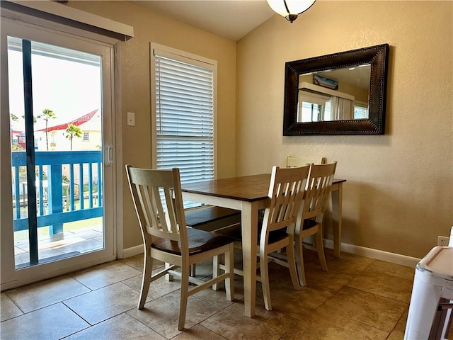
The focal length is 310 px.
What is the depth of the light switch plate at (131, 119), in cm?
280.3
